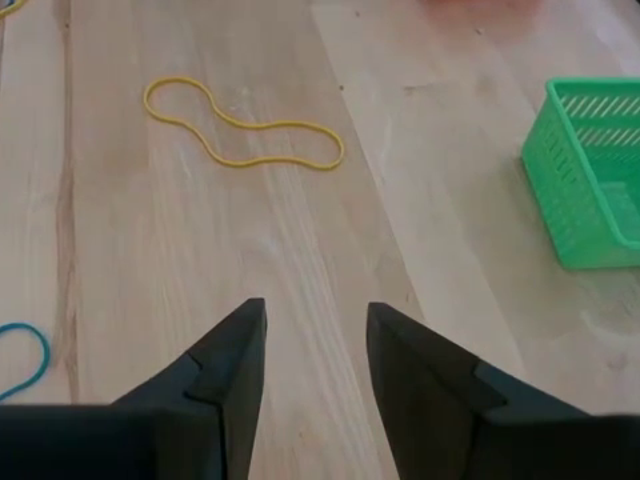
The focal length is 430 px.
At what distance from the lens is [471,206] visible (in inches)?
11.45

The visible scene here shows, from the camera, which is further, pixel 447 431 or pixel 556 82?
pixel 556 82

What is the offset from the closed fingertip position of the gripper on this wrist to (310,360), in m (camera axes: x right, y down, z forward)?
(-0.006, 0.045, 0.120)

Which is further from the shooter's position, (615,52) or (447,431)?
(615,52)

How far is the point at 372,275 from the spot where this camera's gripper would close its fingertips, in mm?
151

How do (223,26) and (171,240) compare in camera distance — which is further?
(223,26)

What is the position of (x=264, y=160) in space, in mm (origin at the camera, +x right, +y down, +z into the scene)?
(-37, -52, 281)

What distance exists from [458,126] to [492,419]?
0.293 m

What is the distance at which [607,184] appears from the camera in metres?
0.319

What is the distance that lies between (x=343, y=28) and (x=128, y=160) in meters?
0.203

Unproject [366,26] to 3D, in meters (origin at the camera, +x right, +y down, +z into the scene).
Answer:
(0.037, -0.174, 0.356)

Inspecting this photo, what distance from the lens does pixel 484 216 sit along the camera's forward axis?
0.289 metres

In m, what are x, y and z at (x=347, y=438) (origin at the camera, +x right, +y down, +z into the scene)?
(0.013, 0.098, 0.215)

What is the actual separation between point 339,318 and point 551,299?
0.426ft

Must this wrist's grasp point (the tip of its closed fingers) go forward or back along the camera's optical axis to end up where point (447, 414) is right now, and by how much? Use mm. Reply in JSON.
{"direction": "back", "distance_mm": 41}

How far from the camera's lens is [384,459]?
0.702ft

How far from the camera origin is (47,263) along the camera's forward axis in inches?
8.97

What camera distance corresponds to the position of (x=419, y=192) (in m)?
0.289

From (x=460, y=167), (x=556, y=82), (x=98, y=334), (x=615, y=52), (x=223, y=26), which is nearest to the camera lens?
(x=98, y=334)

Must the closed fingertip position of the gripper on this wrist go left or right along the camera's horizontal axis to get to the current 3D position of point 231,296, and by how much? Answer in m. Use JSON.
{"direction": "left", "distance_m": 0.050}

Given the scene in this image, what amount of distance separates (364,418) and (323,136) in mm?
180

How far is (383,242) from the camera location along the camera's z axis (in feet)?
0.880

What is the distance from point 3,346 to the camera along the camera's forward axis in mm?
205

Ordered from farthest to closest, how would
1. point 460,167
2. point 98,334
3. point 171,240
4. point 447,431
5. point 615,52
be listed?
point 615,52
point 460,167
point 171,240
point 98,334
point 447,431

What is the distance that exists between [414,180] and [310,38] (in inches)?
5.77

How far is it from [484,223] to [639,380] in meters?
0.119

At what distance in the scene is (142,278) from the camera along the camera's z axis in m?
0.234
